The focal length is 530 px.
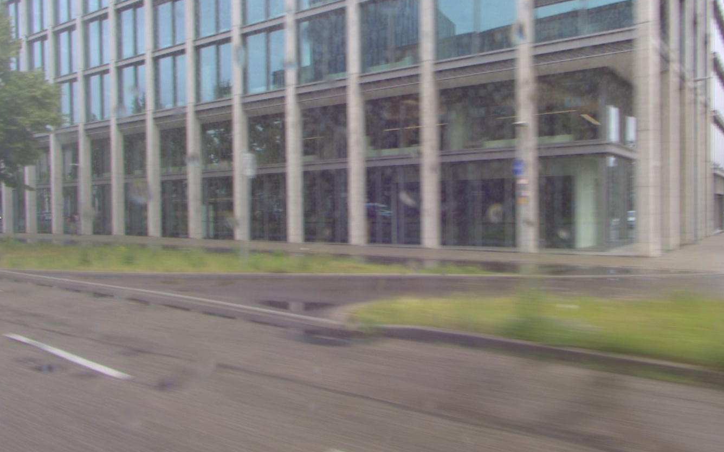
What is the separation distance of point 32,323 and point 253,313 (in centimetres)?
307

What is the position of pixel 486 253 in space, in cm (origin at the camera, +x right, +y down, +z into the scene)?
(471, 99, 1986)

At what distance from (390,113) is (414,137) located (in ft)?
78.6

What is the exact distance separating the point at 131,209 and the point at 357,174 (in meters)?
23.1

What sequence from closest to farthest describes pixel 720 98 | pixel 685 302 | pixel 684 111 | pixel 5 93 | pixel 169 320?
pixel 685 302 → pixel 169 320 → pixel 5 93 → pixel 684 111 → pixel 720 98

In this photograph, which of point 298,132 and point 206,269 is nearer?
point 206,269

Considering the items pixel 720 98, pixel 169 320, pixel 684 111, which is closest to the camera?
pixel 169 320

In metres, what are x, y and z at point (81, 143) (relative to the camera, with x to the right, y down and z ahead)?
(-18.85, -5.40, 36.88)

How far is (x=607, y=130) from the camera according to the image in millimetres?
19741

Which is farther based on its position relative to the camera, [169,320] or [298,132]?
[298,132]

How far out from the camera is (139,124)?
110 ft

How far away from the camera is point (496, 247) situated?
22.4 metres

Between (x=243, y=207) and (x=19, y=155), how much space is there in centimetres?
995

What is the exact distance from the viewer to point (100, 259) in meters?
16.2

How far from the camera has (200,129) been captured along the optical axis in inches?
1202

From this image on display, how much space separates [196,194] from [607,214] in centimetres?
2147

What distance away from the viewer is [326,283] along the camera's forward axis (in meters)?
12.1

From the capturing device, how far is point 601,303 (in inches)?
326

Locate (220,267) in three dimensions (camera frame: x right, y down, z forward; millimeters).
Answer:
(-3738, 1050, 14408)

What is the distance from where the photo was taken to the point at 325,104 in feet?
87.0

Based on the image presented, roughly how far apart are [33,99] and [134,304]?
59.6 feet

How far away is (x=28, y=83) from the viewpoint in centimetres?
2071

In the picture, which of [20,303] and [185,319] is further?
[20,303]
